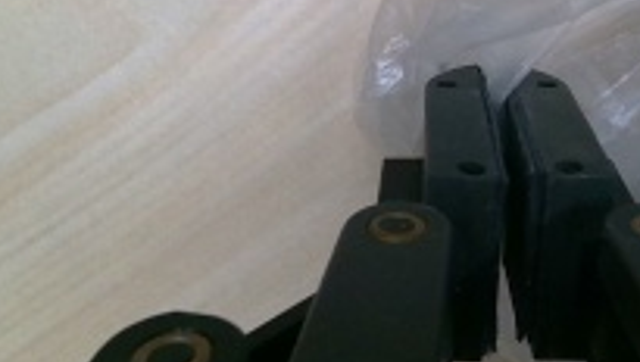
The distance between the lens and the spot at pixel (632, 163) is 10cm.
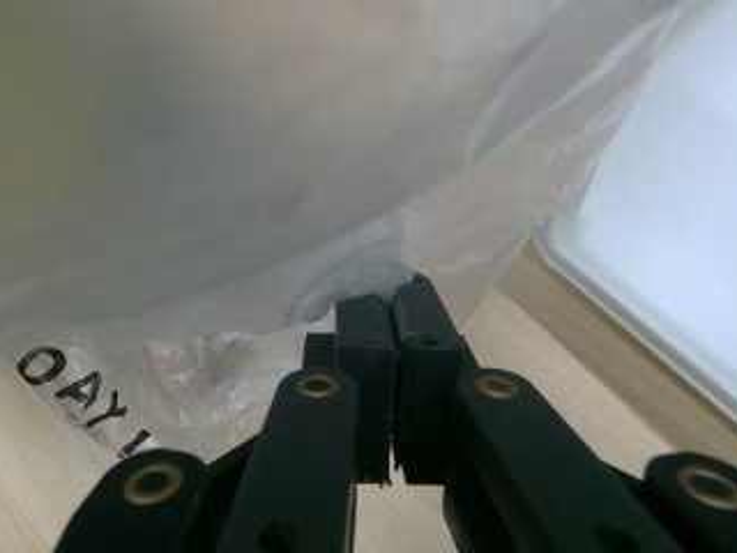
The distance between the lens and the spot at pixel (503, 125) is 12cm.
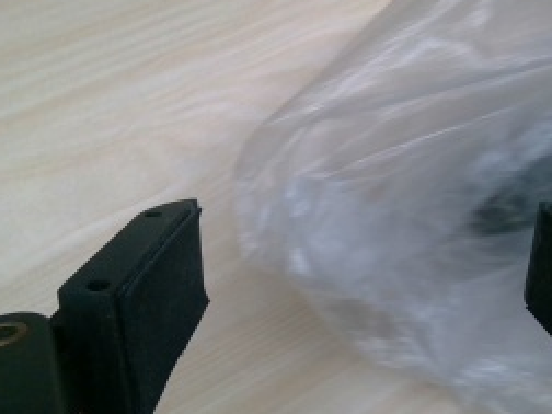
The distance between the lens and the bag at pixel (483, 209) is 21cm.
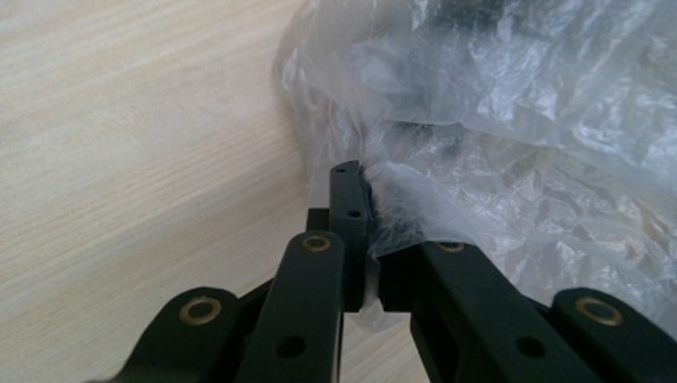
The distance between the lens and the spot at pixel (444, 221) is 8cm.
